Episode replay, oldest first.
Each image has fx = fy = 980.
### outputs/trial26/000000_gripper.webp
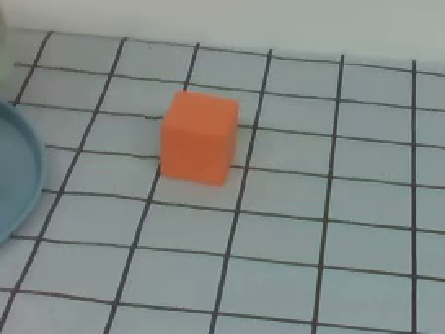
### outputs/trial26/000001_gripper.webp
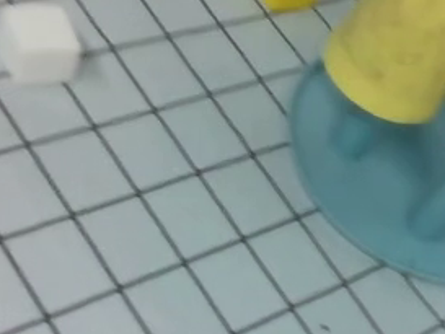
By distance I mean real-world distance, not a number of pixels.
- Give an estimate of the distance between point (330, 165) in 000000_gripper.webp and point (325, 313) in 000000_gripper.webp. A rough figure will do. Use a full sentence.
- The estimated distance from point (325, 313) in 000000_gripper.webp to point (330, 165) in 000000_gripper.webp is 12 centimetres.
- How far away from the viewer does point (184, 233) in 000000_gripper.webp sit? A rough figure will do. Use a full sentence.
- Point (184, 233) in 000000_gripper.webp has a depth from the camera of 53 centimetres.
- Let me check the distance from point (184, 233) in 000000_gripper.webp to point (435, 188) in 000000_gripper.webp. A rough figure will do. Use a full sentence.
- Point (184, 233) in 000000_gripper.webp and point (435, 188) in 000000_gripper.webp are 15 centimetres apart.
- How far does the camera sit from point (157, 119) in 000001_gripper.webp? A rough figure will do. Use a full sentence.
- The depth at point (157, 119) in 000001_gripper.webp is 57 centimetres.
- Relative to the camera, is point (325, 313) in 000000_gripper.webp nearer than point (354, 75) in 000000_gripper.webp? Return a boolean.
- True
